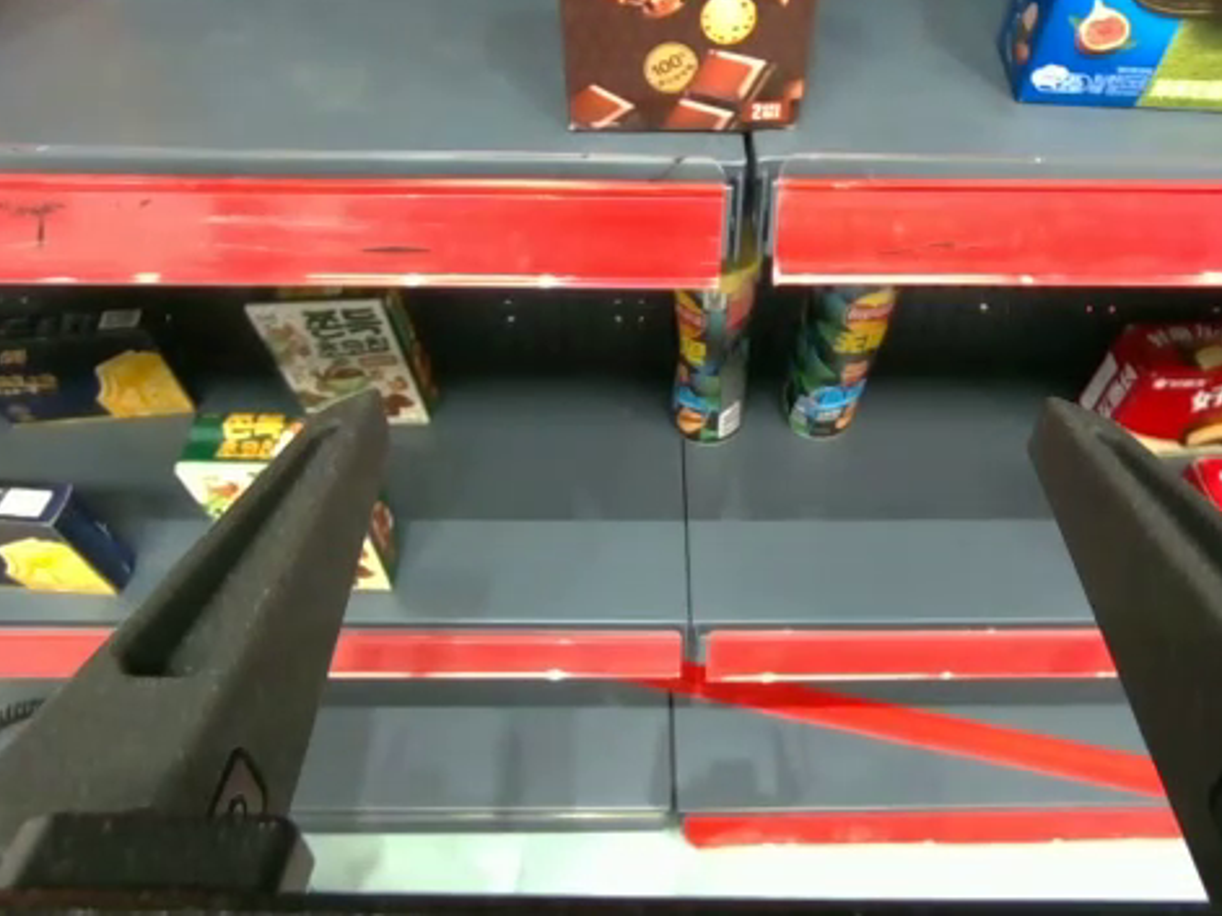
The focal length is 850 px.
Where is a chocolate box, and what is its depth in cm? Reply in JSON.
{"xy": [686, 48], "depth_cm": 30.7}
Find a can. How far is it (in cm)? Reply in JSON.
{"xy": [847, 310], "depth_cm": 61.5}
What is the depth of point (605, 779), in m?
0.91
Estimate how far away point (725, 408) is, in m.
0.68
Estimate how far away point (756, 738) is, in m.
0.93
